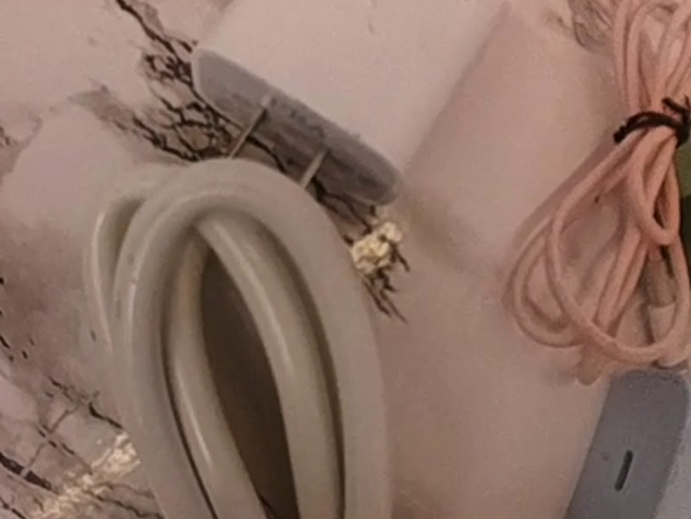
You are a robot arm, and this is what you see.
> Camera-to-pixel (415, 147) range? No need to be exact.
around 4 inches
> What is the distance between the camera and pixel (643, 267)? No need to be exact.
around 5 inches
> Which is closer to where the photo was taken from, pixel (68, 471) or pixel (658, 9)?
pixel (68, 471)
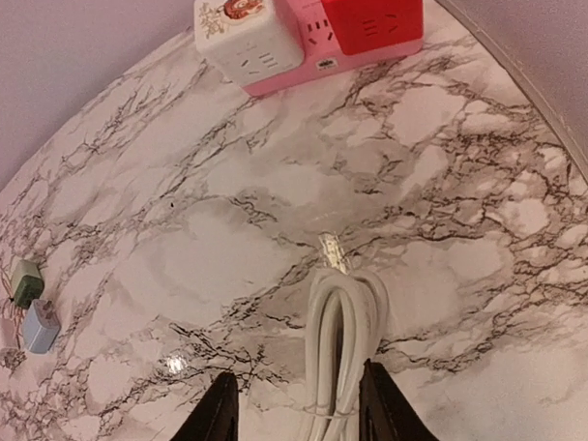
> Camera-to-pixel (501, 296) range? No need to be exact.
around 6 inches
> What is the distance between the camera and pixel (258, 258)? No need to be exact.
around 9 inches
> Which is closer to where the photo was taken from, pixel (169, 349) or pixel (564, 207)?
pixel (564, 207)
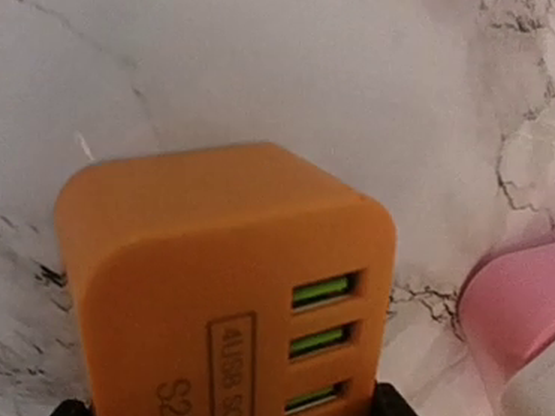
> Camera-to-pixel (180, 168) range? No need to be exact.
around 3 inches
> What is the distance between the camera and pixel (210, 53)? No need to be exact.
around 3 inches
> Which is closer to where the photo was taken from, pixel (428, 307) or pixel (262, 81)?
pixel (262, 81)
